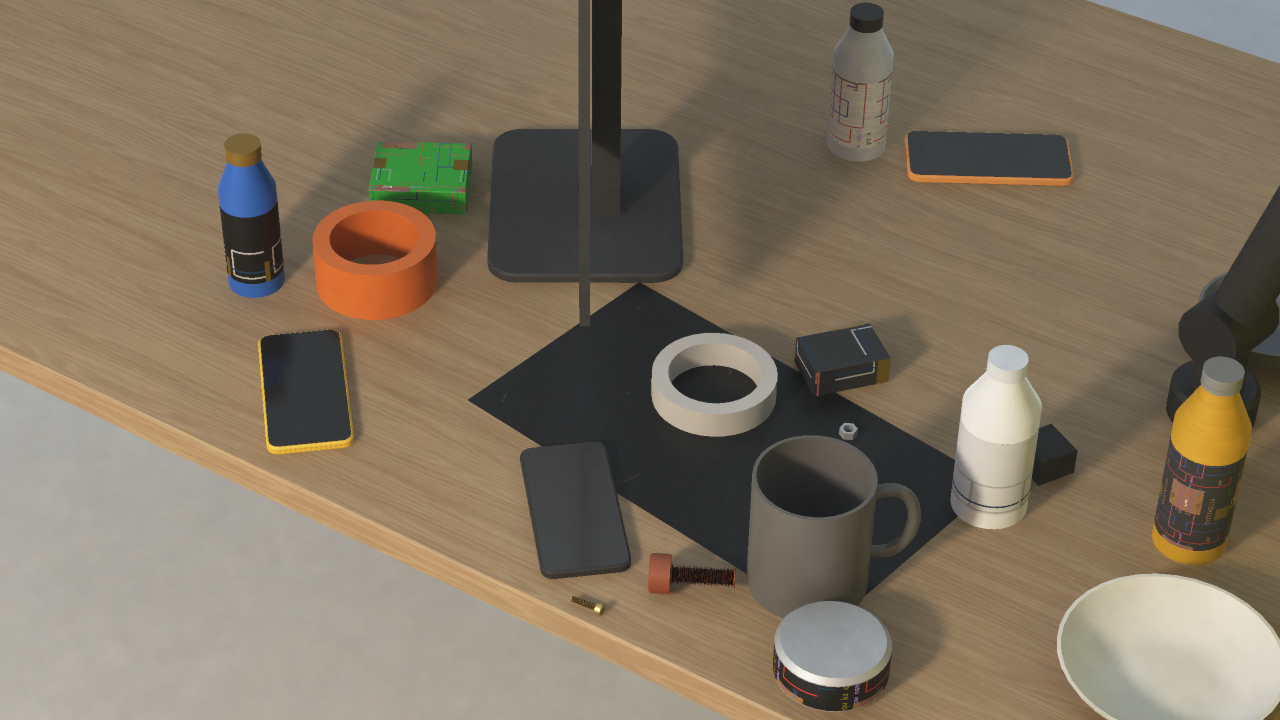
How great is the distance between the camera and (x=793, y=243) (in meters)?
2.30

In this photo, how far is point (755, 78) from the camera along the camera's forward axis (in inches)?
98.29

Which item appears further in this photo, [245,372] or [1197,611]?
[245,372]

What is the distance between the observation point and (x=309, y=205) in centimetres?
233.2

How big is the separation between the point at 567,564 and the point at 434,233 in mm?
381

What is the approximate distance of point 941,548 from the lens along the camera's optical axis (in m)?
2.01

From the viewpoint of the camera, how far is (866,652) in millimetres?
1874

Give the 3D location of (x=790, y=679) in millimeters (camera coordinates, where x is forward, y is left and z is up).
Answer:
(1869, -108, -229)

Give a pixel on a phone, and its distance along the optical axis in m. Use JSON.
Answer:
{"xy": [574, 510], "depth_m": 2.021}

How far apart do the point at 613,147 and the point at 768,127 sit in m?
0.23

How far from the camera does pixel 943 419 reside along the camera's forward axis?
212.2cm

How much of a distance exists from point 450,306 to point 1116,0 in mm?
2021

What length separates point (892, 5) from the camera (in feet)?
8.53

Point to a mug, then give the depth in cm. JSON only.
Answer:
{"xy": [817, 546], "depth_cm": 189.2}

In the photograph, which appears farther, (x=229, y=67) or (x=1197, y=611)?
(x=229, y=67)

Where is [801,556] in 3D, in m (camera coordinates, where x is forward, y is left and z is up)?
(1.900, -0.118, -0.143)

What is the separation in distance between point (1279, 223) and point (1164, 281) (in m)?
0.31

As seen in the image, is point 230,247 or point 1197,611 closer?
point 1197,611

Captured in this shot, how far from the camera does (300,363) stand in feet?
7.06
